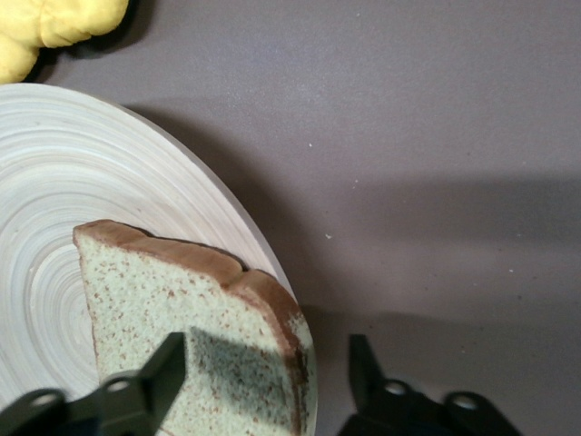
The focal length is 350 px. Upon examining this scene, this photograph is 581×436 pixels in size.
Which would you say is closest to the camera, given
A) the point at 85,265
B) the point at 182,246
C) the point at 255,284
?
the point at 255,284

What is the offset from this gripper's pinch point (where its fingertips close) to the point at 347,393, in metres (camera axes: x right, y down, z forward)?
(0.042, 0.039, 0.034)

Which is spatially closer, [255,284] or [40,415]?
[40,415]

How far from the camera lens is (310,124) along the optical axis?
0.17m

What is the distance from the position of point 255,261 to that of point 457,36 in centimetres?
12.9

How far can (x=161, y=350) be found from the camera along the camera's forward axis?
0.14 metres

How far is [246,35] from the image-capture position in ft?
0.58

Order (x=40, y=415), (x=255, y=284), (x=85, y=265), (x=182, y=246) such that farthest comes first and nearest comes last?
(x=85, y=265) → (x=182, y=246) → (x=255, y=284) → (x=40, y=415)

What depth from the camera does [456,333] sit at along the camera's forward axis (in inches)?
6.83

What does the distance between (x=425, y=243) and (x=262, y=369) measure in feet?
0.31

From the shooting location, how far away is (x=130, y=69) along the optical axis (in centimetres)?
19.8

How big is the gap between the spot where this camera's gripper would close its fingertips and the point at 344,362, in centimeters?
5.3

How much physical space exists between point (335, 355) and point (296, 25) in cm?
17.2

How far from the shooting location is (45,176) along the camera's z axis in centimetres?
19.2

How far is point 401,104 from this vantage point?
16.1cm

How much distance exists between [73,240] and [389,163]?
0.532 ft

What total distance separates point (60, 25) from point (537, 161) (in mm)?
233

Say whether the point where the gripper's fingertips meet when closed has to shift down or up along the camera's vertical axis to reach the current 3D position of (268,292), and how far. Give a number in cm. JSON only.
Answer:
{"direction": "up", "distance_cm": 3.3}

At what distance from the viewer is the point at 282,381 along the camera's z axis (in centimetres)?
12.9

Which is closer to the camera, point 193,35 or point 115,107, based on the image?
point 115,107

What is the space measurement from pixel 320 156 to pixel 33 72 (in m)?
0.19

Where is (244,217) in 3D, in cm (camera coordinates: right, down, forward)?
(-2.0, -0.1, 14.3)

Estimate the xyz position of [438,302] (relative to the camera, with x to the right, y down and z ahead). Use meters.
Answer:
(0.072, 0.041, 0.173)

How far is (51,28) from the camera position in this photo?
17.5 cm

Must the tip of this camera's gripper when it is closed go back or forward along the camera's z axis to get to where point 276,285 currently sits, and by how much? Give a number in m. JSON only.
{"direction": "back", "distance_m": 0.029}

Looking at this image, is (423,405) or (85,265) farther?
(85,265)

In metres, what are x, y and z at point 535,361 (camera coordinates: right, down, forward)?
(0.115, 0.067, 0.165)
